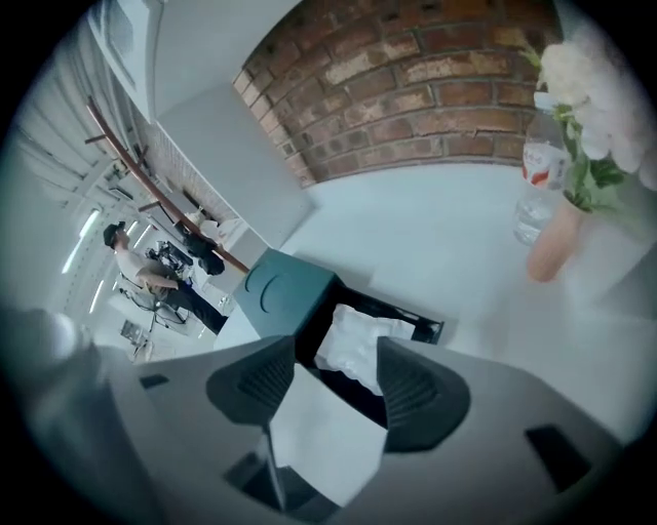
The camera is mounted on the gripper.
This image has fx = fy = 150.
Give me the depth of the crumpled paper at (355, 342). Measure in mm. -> 201 millimetres.
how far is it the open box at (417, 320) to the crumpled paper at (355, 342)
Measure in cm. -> 8.8 centimetres.
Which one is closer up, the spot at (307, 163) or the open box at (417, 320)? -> The open box at (417, 320).
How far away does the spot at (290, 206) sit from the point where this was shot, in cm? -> 49.9 centimetres.
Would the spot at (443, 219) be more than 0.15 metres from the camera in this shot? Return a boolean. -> True
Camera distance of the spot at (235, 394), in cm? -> 4.2 centimetres.
